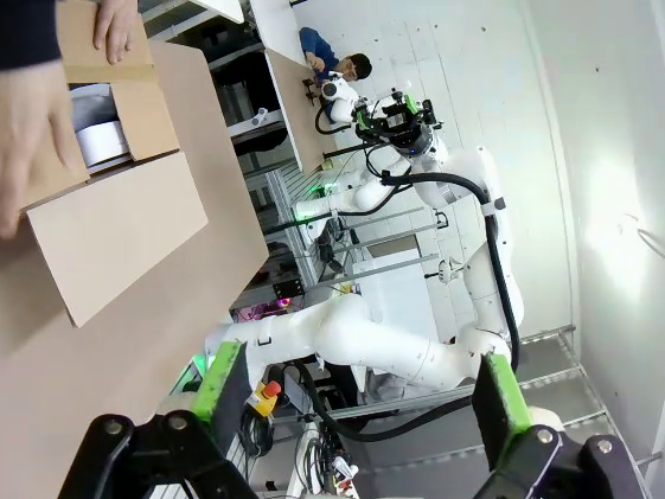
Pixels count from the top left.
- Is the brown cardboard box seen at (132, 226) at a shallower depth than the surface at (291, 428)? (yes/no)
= Yes.
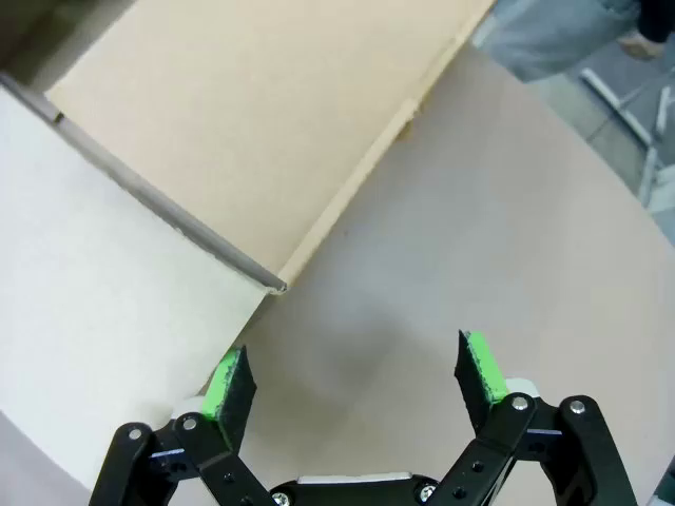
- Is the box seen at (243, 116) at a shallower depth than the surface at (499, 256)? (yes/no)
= Yes.
